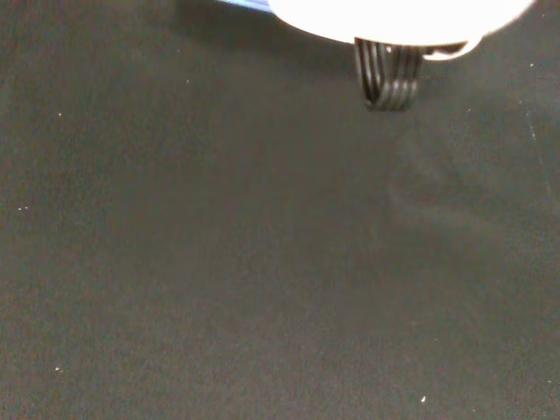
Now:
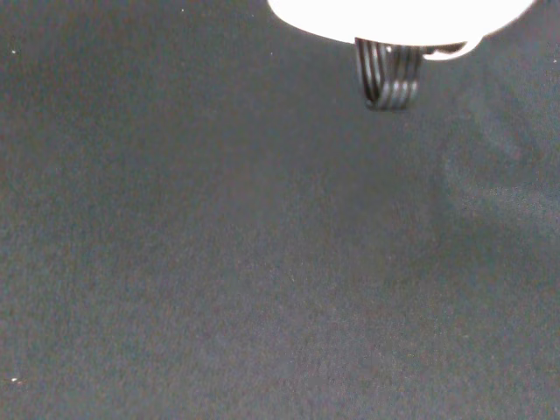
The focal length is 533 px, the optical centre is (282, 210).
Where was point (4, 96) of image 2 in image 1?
[54, 147]
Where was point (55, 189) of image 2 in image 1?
[92, 216]
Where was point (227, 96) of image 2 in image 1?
[222, 142]
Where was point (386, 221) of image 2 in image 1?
[346, 234]
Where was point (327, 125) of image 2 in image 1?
[299, 162]
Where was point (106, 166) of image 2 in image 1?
[131, 197]
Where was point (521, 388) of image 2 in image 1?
[457, 364]
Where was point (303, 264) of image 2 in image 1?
[283, 269]
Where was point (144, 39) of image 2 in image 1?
[160, 102]
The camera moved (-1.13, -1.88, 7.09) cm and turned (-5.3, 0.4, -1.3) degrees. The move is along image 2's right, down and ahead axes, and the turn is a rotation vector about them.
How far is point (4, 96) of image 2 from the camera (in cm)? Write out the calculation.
Same point in image 1: (54, 147)
Lens distortion: small
With the camera's turn undone = (54, 147) rotated by (5.3, -0.4, 1.3) degrees = (48, 91)
Shift in x = 48 − 4 = 44 px
Pixels from centre = 48 − 282 = -234 px
Depth = (focal length × move right − pixels from centre × move ahead) ÷ shift = (533 × (-1.13) − (-234) × 7.09) ÷ 44 = (-602.29 − (-1659.06)) ÷ 44 = 1056.77 ÷ 44 = 24.0 cm
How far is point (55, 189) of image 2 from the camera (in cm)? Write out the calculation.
Same point in image 1: (92, 216)
Lens distortion: small
With the camera's turn undone = (92, 216) rotated by (5.3, -0.4, 1.3) degrees = (88, 162)
Shift in x = 88 − 55 = 33 px
Pixels from centre = 88 − 282 = -194 px
Depth = (focal length × move right − pixels from centre × move ahead) ÷ shift = (533 × (-1.13) − (-194) × 7.09) ÷ 33 = (-602.29 − (-1375.46)) ÷ 33 = 773.17 ÷ 33 = 23.4 cm
